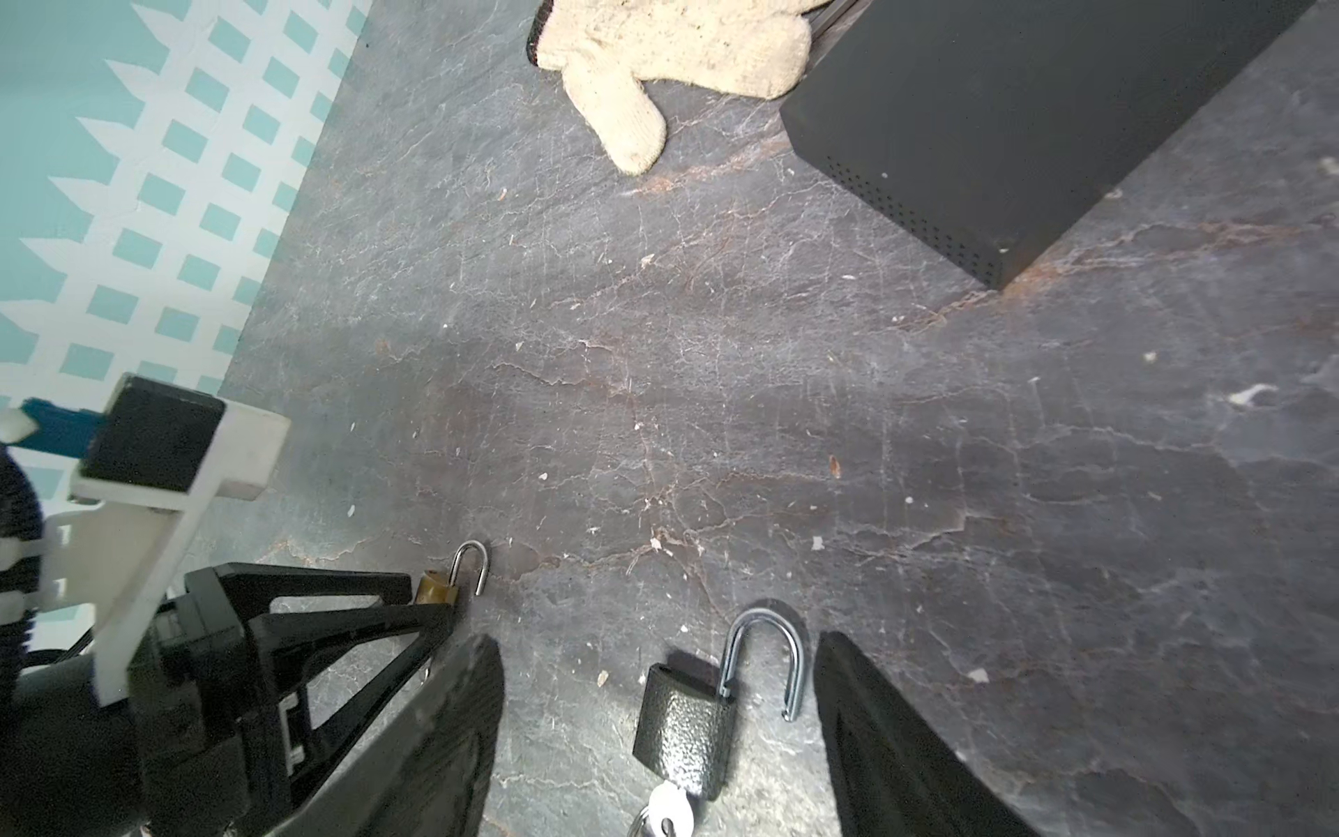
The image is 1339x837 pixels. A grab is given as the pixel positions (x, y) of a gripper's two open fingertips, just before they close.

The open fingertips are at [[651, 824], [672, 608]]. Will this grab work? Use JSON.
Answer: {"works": true}

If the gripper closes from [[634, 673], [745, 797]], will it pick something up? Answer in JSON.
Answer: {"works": true}

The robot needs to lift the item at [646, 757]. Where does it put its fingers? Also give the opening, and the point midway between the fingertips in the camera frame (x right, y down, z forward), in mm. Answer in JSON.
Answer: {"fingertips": [[621, 619], [800, 821]], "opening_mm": 83, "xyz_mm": [14, 101, 165]}

